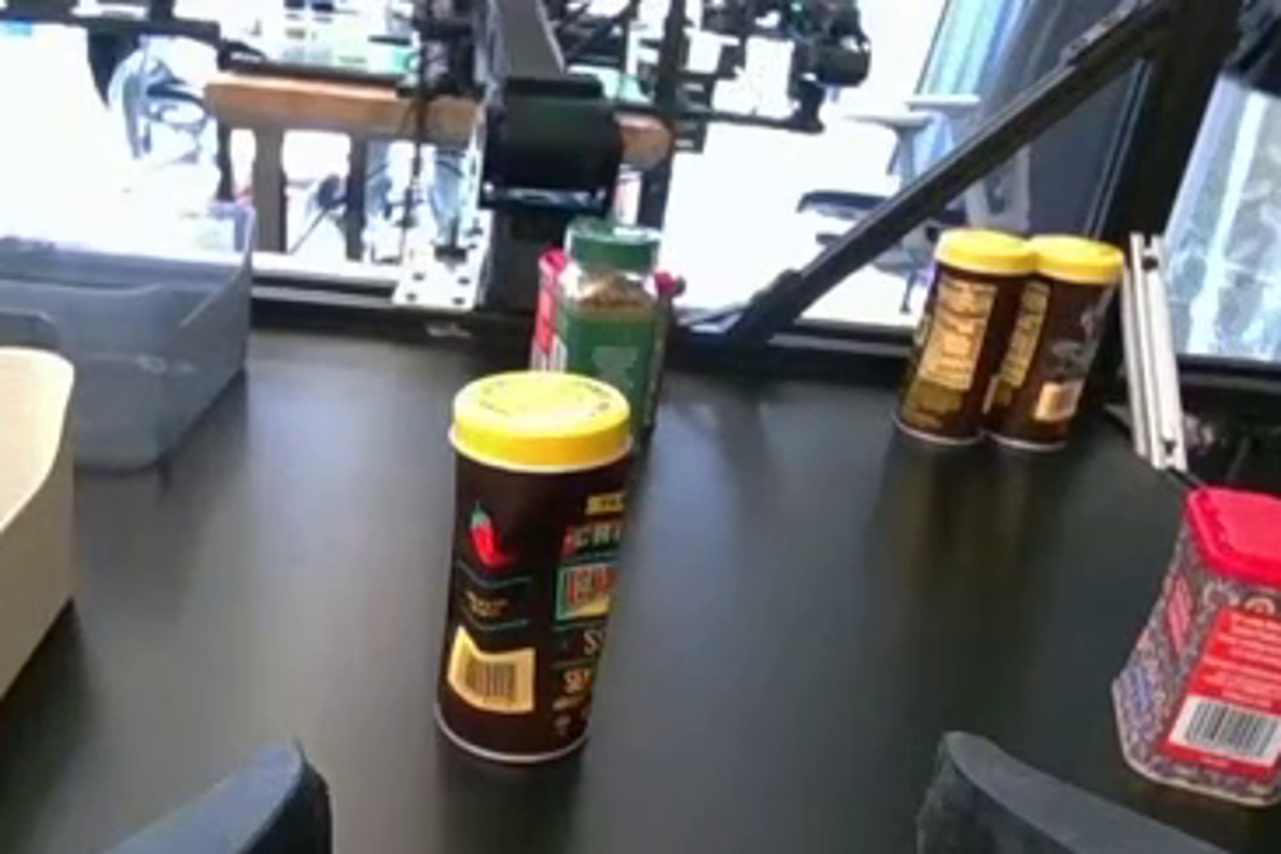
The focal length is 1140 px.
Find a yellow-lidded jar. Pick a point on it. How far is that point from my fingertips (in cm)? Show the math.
Where the fingertips would meet: pixel (623, 800), depth ≈ 11.0 cm
Yellow-lidded jar: pixel (530, 565), depth ≈ 32.6 cm
Forward = object depth - fingertip depth = 32.6 - 11.0 = 21.6 cm
Right of the fingertips ≈ -0.7 cm
Down from the fingertips ≈ -3.0 cm
Straight-line distance = √(forward² + right² + down²) = √(21.6² + (-0.7)² + (-3.0)²) = 21.8 cm
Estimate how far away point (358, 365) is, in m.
0.67
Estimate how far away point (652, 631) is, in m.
0.45
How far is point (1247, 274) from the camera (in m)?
2.62
